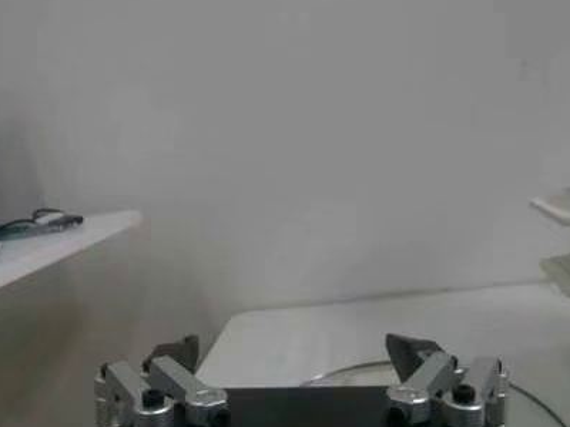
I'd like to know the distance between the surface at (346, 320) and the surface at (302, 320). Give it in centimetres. 6.8 cm
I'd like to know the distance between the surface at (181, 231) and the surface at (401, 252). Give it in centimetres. 36.1 cm
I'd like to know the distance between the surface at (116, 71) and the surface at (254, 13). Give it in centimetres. 24.0 cm
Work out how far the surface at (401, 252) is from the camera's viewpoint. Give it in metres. 0.743 m
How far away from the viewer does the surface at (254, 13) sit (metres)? 0.704 m
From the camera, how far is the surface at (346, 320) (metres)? 0.688 m
